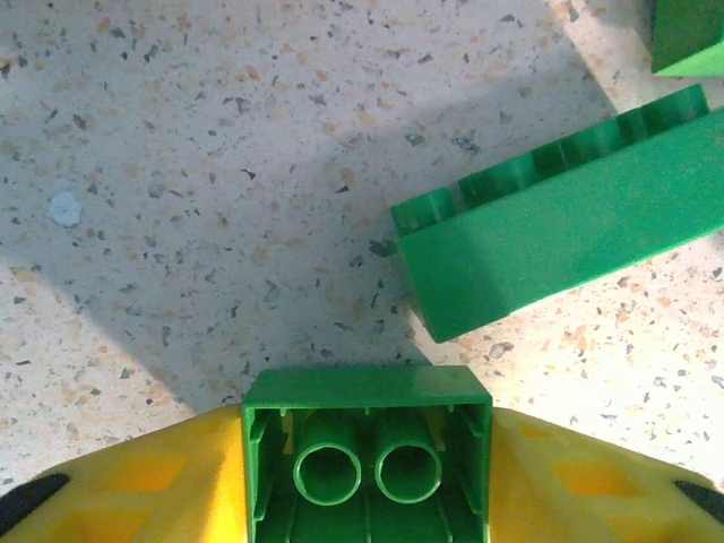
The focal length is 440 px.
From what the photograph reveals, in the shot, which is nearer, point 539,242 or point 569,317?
point 539,242

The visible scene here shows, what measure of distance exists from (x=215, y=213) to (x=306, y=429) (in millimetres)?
52

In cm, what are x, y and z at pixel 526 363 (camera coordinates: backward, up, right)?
(-10.8, -2.3, 4.0)

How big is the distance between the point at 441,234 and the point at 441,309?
12 mm

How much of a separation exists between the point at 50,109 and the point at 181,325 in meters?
0.056

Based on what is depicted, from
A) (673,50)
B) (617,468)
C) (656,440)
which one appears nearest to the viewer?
(617,468)

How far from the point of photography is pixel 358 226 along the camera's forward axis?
0.337 feet

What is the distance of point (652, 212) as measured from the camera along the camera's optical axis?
72 mm

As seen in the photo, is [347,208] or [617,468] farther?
[347,208]

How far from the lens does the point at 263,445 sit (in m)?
0.087

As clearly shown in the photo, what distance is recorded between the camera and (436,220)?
0.244ft

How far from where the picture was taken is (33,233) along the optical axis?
10.1 centimetres

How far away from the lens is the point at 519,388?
0.356 feet

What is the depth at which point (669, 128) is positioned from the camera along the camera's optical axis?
0.075 m

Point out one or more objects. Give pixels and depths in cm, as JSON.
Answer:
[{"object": "green lego", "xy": [368, 398], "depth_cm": 8.5}]

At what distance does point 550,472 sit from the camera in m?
0.065

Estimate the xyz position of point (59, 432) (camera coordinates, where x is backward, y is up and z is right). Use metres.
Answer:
(-0.106, -0.039, -0.074)

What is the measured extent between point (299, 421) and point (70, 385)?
0.057m
